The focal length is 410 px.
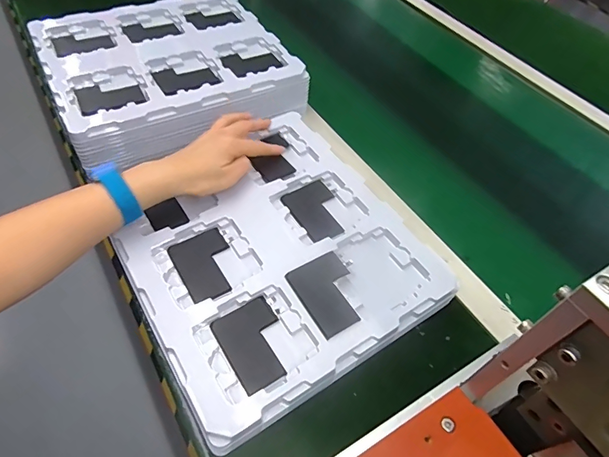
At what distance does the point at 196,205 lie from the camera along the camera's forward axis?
453 mm

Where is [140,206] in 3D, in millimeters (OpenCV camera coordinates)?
(-164, -22, 412)

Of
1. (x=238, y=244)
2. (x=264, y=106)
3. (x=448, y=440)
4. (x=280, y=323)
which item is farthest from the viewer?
(x=264, y=106)

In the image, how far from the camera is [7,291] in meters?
0.339

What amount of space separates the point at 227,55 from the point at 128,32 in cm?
15.2

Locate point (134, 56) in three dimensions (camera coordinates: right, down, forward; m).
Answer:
(-0.235, -0.237, 0.567)

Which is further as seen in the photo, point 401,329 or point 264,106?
point 264,106

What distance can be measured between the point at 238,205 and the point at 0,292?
9.08 inches

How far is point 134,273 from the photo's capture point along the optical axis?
0.401 m

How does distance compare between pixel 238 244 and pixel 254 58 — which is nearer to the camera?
pixel 238 244

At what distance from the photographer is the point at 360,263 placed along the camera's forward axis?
1.426 ft

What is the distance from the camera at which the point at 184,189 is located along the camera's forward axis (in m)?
0.426

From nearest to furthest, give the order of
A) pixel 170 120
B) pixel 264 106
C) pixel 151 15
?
pixel 170 120
pixel 264 106
pixel 151 15

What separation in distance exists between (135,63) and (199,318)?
379 mm

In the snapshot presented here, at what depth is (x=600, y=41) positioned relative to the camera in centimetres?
87.0

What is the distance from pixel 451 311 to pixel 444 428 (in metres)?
0.193

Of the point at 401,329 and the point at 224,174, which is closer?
the point at 401,329

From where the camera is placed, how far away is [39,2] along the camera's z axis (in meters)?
0.800

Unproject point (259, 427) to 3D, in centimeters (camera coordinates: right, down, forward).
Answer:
(-3.8, 16.5, 34.0)

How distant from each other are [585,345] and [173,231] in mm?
368

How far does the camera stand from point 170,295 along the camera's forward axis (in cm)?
39.2

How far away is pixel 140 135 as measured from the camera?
0.506 meters

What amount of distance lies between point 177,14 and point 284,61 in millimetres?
206
